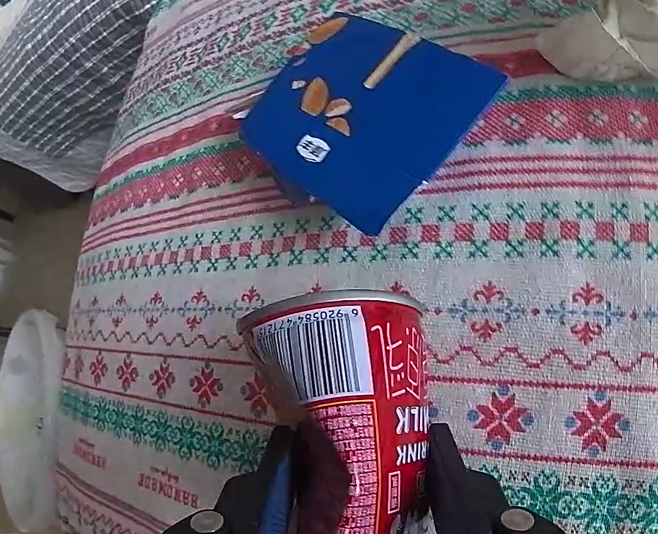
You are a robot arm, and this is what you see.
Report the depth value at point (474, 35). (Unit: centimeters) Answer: 15.6
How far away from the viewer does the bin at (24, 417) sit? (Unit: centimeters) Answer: 34.9
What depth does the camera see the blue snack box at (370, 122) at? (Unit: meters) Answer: 0.144
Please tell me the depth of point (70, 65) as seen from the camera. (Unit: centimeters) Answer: 45.7
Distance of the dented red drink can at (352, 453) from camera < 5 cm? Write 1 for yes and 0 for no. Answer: 0
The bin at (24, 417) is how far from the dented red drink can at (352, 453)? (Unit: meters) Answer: 0.416
